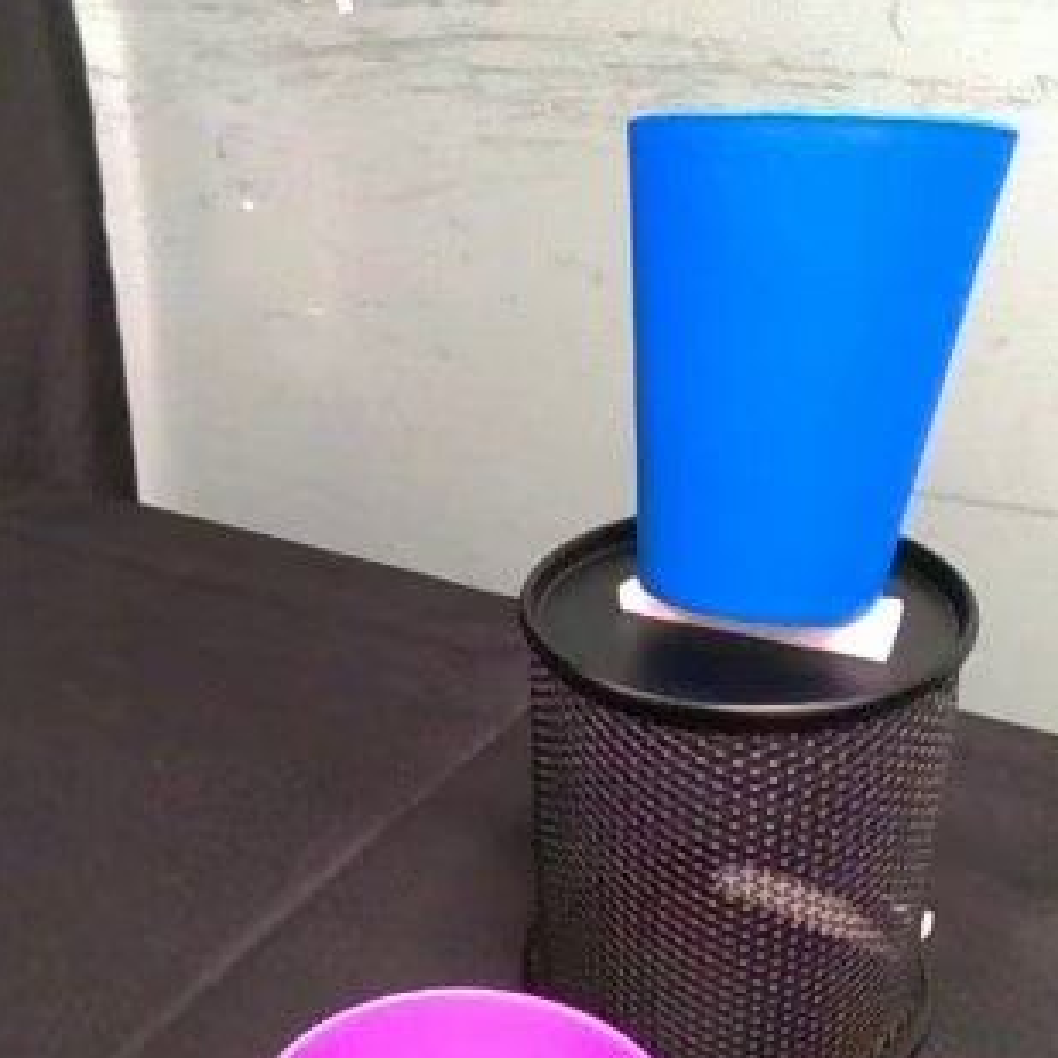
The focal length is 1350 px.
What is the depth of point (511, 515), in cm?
82.8
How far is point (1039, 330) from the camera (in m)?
0.609
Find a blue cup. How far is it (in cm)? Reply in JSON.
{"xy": [809, 244], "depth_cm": 20.4}
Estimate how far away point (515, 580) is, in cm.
85.0
